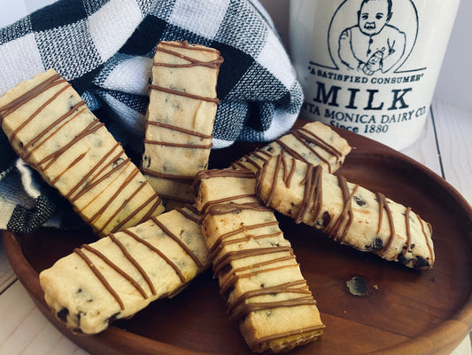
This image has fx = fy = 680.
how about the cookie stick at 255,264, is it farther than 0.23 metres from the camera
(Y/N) Y
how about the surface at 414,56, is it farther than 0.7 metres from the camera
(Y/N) N
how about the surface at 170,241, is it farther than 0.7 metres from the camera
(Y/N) N
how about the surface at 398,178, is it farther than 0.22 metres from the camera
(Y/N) Y
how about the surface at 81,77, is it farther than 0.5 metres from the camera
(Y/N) N
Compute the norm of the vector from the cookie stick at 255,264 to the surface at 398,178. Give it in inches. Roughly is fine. 5
